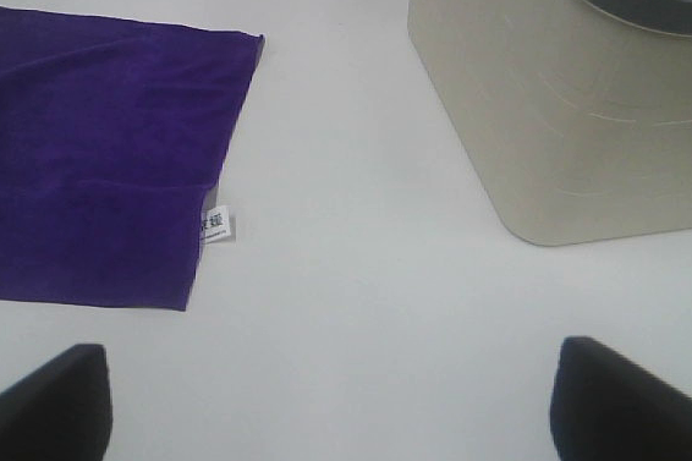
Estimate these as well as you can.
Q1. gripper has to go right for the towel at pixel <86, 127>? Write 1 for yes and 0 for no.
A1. 0

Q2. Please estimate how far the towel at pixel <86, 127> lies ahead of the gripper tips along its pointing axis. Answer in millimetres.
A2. 402 millimetres

